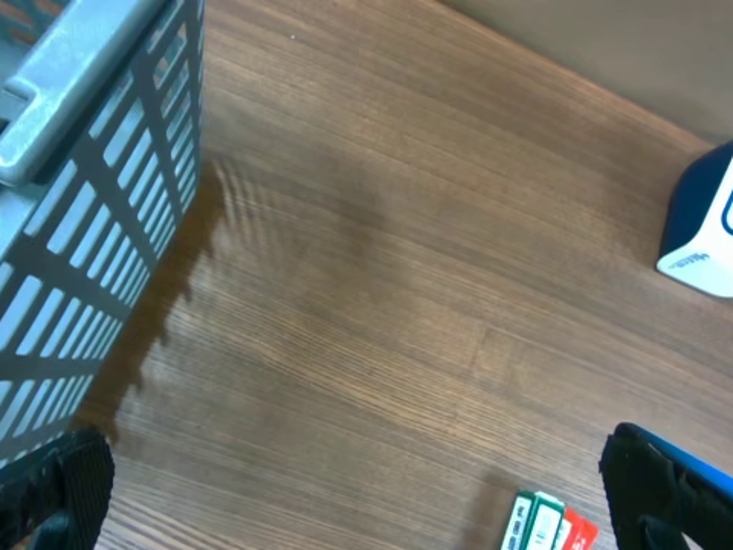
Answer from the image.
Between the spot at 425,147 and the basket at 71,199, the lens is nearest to the basket at 71,199.
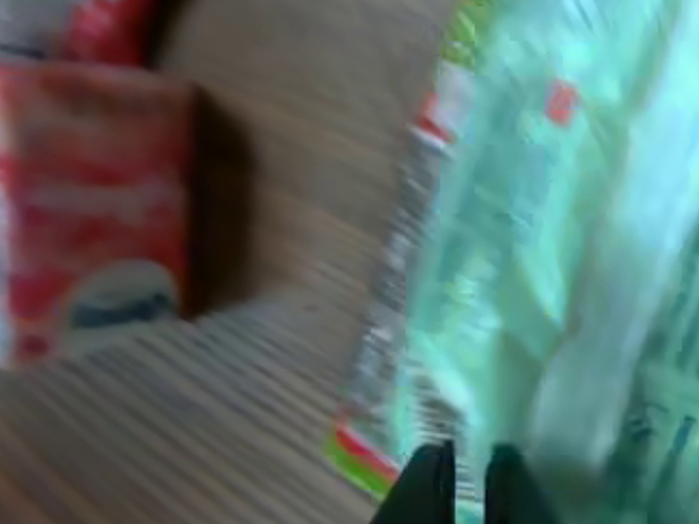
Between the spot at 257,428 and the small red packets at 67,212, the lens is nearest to the small red packets at 67,212.
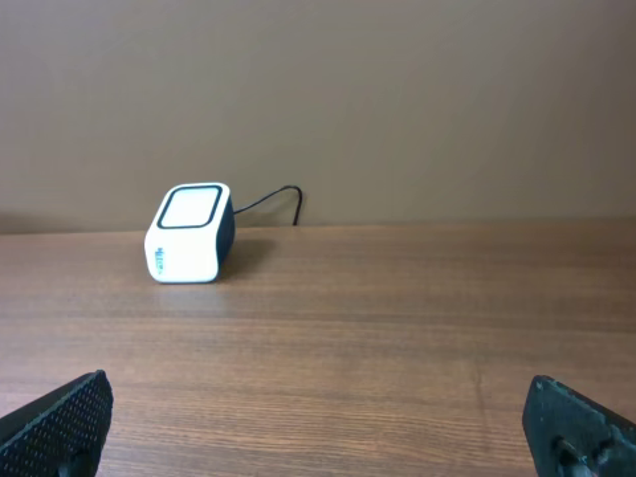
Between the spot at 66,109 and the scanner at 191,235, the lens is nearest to the scanner at 191,235.
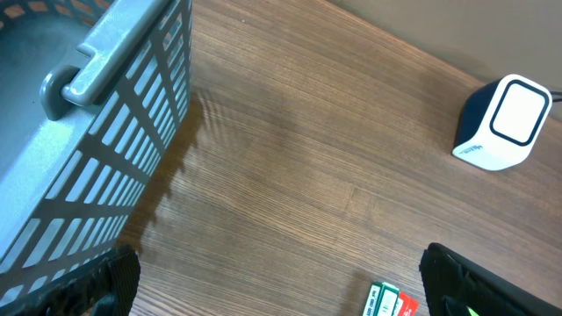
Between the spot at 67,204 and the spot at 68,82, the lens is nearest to the spot at 68,82.
